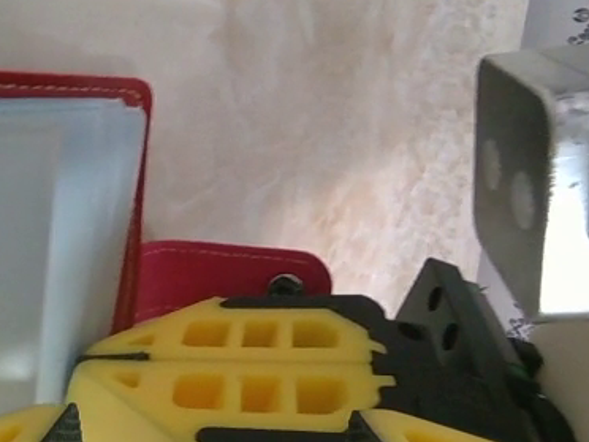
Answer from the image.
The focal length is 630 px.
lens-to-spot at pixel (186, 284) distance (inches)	6
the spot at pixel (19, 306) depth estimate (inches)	4
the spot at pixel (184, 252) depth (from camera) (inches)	6
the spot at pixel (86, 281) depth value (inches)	5
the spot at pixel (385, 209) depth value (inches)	13
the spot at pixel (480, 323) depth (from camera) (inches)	6
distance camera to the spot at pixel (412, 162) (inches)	14
